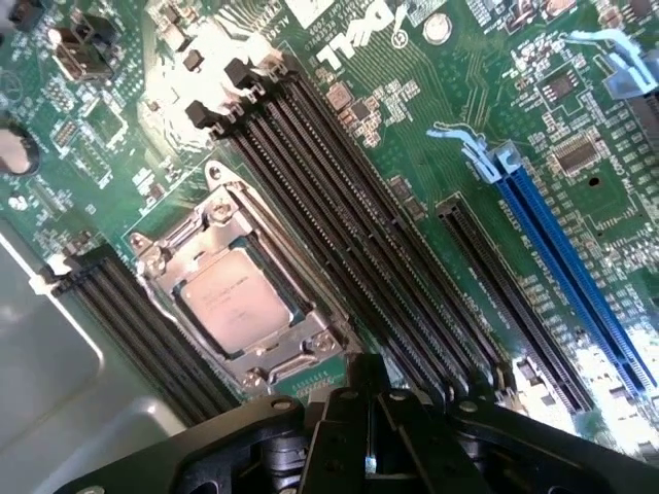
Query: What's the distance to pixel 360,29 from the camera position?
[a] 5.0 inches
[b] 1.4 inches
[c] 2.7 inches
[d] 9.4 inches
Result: a
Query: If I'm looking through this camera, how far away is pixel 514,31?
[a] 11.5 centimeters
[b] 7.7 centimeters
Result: a
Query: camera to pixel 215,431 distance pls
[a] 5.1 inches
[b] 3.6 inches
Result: b
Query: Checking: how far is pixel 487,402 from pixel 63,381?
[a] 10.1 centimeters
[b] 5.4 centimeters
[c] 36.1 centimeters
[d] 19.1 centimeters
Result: d
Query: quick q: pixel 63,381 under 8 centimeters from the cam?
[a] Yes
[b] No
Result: b
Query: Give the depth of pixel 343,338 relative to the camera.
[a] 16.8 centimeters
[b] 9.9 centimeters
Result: a
